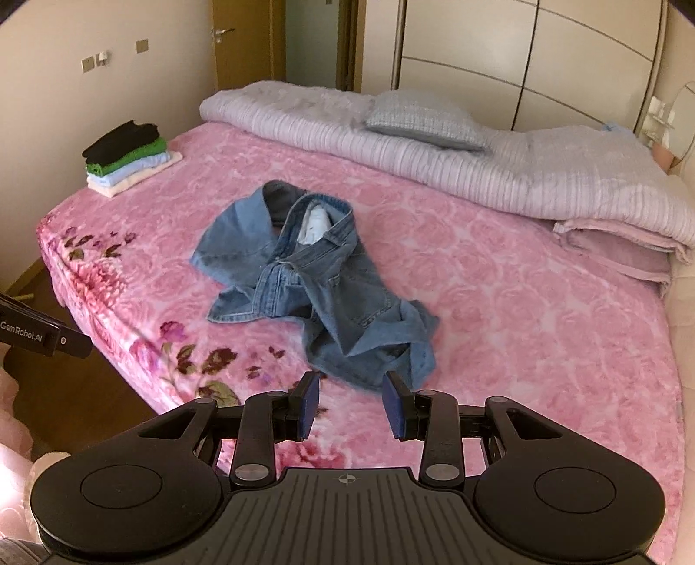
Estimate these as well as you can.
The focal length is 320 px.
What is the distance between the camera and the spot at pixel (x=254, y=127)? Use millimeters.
I'd say 1125 millimeters.
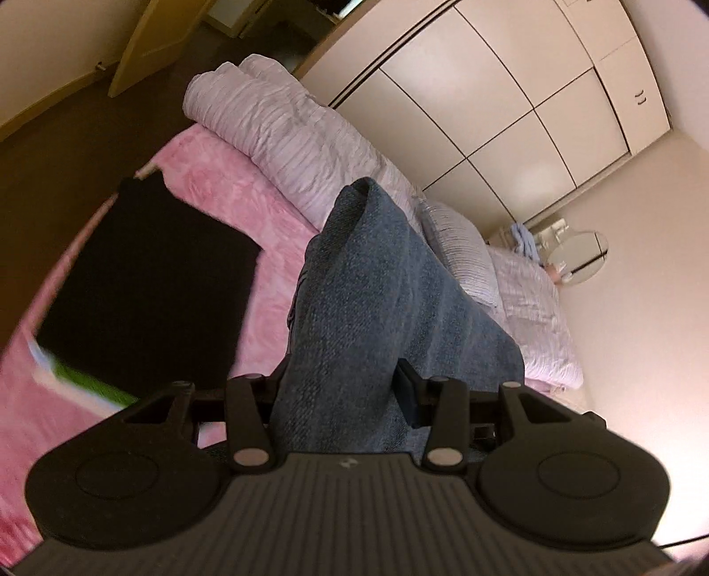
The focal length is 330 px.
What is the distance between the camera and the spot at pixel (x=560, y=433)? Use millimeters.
I'd say 60 millimeters.
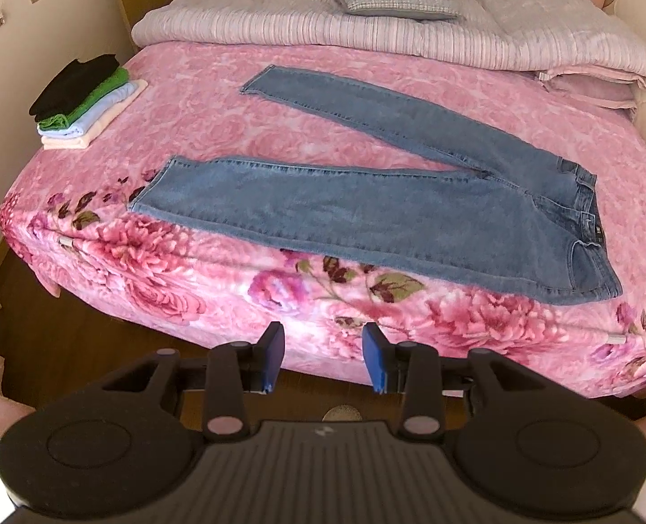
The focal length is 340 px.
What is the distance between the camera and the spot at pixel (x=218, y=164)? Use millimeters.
I'd say 614 millimeters.
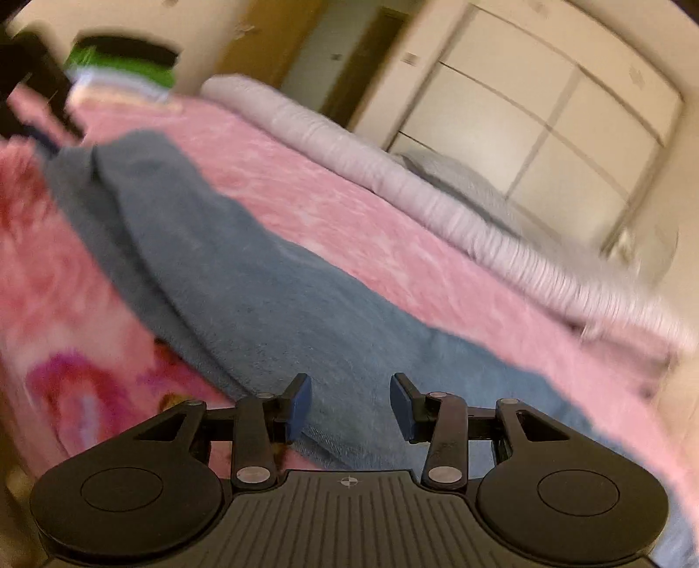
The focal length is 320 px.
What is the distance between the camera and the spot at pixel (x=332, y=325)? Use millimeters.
I'd say 216 millimeters.
